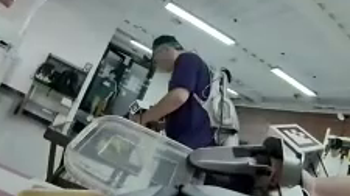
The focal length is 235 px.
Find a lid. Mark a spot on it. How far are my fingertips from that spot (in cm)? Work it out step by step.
Where the fingertips would meet: at (194, 183), depth ≈ 11.0 cm
Lid: at (123, 156), depth ≈ 27.6 cm
Ahead = object depth - fingertip depth = 27.6 - 11.0 = 16.6 cm
Right of the fingertips ≈ -7.5 cm
Down from the fingertips ≈ 4.6 cm
Straight-line distance = sqrt(ahead^2 + right^2 + down^2) = sqrt(16.6^2 + (-7.5)^2 + 4.6^2) = 18.8 cm
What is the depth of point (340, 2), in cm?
239.5
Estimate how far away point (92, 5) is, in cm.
461.8
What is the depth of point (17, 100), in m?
3.918
